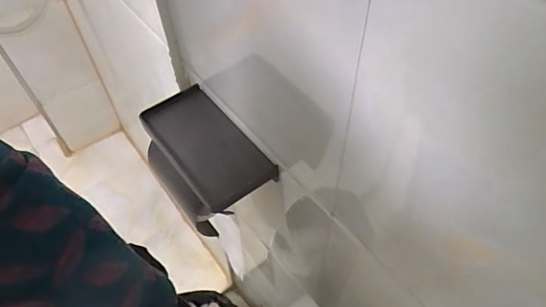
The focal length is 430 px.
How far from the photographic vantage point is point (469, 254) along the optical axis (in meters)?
0.28

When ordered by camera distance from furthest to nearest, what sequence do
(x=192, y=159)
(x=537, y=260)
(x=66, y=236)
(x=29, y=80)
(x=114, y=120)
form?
(x=114, y=120) > (x=29, y=80) > (x=192, y=159) > (x=66, y=236) > (x=537, y=260)

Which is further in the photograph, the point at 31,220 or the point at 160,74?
the point at 160,74

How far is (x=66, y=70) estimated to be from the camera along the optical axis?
3.819 feet

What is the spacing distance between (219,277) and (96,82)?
64.2cm

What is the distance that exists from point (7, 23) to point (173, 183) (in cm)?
72.8

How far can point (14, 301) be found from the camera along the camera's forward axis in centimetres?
27.8

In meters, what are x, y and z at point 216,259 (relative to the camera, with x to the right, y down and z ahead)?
(-0.154, 0.292, 1.188)

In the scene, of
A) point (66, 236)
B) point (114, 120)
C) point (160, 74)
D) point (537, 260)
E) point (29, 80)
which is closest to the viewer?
point (537, 260)

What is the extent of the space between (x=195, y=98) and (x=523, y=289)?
389 mm

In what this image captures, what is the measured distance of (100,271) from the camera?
303 millimetres

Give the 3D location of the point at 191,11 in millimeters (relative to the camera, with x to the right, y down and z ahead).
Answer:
(-85, -148, 452)

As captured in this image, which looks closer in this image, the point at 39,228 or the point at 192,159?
the point at 39,228

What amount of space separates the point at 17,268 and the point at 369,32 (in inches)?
10.13

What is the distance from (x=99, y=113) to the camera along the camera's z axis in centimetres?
130.6

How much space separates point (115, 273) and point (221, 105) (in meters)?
0.26

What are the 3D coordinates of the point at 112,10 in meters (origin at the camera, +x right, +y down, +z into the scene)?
(-0.258, -0.230, 0.694)

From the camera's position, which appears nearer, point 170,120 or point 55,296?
point 55,296

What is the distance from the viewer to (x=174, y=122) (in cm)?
50.6

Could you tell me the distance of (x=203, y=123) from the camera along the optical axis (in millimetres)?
508

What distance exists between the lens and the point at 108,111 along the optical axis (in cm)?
130.4

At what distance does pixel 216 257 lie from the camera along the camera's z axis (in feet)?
3.91

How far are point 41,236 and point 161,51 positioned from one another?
0.38m
